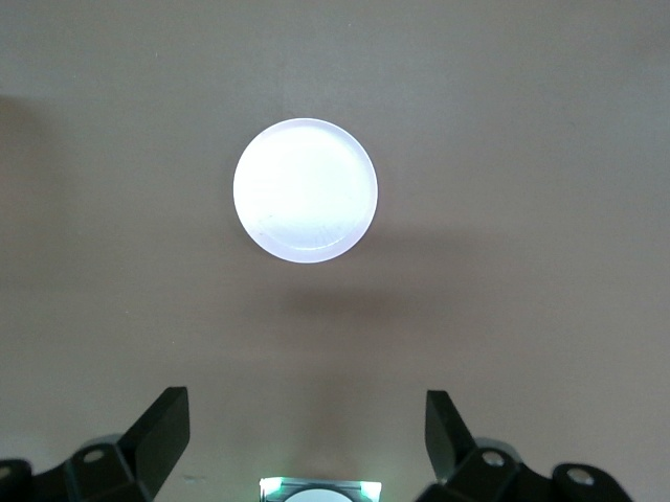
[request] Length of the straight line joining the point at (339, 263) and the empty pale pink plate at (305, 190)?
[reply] Roughly 10.9 centimeters in a straight line.
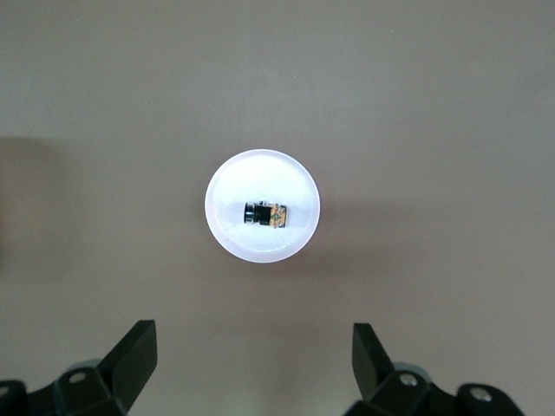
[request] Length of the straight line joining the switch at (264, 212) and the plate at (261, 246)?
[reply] Roughly 6.8 centimeters in a straight line.
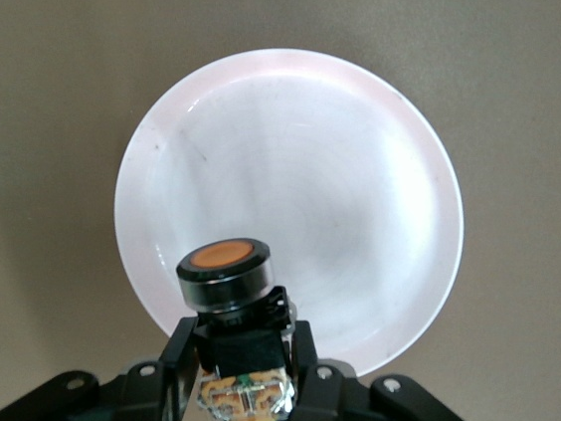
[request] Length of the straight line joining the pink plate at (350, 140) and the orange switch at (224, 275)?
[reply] Roughly 10.0 centimeters in a straight line.
